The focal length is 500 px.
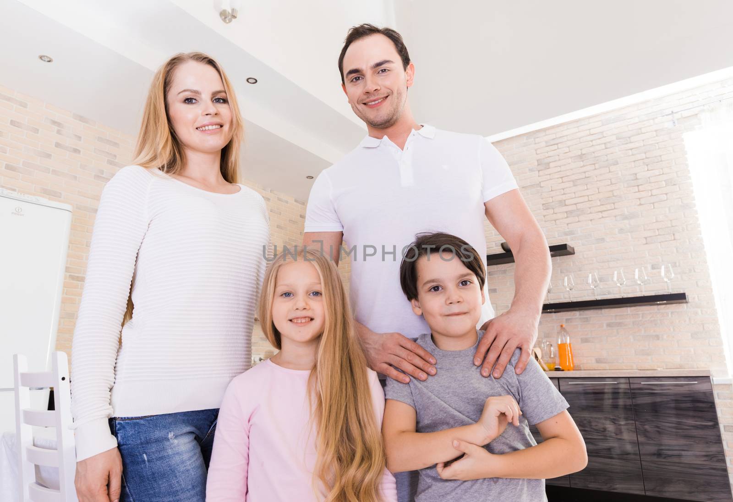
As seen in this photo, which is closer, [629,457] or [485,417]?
[485,417]

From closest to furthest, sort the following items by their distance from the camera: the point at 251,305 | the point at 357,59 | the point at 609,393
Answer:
the point at 251,305, the point at 357,59, the point at 609,393

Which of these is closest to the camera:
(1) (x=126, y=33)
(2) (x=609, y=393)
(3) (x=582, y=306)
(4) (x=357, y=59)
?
(4) (x=357, y=59)

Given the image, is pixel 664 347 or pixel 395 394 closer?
pixel 395 394

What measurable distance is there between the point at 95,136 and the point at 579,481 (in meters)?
4.48

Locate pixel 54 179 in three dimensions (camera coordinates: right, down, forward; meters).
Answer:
(-2.21, -0.51, 3.50)

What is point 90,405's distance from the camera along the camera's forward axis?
3.28 feet

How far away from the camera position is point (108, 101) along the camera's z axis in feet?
11.4

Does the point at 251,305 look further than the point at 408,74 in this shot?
No

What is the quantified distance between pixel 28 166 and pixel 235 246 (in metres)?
2.91

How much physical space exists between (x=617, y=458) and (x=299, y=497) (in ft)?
10.8

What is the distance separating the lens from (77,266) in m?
3.54

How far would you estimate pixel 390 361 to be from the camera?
4.11 feet

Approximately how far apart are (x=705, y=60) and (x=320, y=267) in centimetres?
316

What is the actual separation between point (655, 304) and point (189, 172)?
404 centimetres

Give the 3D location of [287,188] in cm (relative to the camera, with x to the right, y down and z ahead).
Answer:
(-87, -68, 540)

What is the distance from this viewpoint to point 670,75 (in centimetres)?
325

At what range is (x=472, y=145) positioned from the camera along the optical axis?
1499 millimetres

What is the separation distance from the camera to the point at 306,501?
1.09m

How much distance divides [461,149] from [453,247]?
36 centimetres

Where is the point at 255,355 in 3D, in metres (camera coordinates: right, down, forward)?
(-1.08, 1.02, 4.84)

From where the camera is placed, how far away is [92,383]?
3.34 feet

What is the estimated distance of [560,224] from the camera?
186 inches
